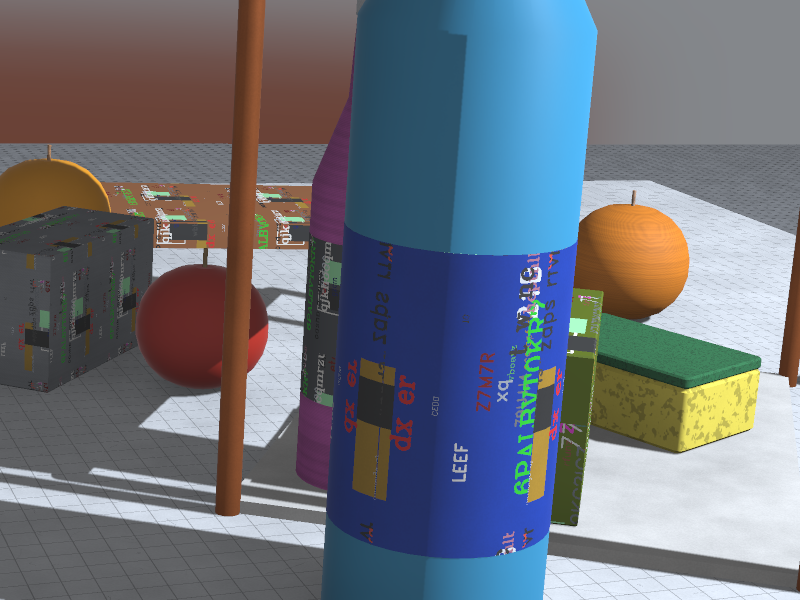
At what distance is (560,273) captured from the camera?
2.101 feet

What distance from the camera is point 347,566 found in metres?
0.666

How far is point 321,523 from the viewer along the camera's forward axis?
77.8 centimetres

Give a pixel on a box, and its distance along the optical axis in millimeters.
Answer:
(70, 293), 940 millimeters

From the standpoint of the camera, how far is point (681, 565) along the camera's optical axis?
0.752 meters

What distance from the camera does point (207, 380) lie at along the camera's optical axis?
937 millimetres

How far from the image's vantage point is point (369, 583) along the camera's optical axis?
2.160ft

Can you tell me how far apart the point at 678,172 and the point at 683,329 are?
15.113 ft

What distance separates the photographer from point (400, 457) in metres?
0.641

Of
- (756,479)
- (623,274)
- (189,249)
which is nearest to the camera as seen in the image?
(756,479)

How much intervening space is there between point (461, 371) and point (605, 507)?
203 millimetres

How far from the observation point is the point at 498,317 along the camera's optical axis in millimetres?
627

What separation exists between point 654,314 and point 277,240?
0.300m

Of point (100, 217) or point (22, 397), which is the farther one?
point (100, 217)

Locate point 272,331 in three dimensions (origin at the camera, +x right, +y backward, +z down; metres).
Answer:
(-0.079, -1.082, 0.019)

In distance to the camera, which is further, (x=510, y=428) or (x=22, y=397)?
(x=22, y=397)

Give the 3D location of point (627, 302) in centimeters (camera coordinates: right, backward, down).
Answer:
(14.8, -114.1, 0.2)

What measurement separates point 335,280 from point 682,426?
0.212 metres
